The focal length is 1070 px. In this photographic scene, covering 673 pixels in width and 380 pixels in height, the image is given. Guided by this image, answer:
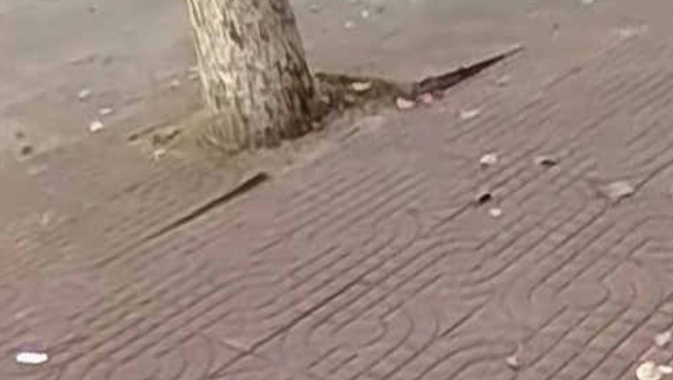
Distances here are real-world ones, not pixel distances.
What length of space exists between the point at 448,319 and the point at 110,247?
0.867 meters

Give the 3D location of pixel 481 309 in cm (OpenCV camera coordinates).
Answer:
(24.3, 20.0, 177.7)

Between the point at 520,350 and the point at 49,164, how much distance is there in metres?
1.666

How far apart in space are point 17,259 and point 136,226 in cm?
25.0

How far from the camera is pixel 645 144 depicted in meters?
2.380

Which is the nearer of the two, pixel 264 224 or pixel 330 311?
pixel 330 311

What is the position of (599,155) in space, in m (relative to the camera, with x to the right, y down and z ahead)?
(0.580, -0.077, 2.324)

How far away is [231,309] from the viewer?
6.233 ft

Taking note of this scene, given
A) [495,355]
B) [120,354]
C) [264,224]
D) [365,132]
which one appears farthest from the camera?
[365,132]

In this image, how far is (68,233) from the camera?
239.6 cm

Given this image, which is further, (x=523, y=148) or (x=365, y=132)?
(x=365, y=132)

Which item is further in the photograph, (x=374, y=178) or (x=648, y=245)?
(x=374, y=178)

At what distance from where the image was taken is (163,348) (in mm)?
1818

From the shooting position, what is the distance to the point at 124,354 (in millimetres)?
1809

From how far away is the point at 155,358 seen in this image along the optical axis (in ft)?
5.879

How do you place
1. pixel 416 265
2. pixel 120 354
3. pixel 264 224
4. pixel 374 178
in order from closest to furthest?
pixel 120 354 < pixel 416 265 < pixel 264 224 < pixel 374 178

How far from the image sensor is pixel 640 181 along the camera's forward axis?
2.175 metres

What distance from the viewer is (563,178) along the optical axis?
87.69 inches

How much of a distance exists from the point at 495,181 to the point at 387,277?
0.467 m

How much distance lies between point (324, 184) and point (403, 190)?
18.6cm

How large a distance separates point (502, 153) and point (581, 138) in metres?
0.189

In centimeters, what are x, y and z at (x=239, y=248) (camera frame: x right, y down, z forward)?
(-19.0, 11.6, 214.6)

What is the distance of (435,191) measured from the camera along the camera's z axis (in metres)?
2.301
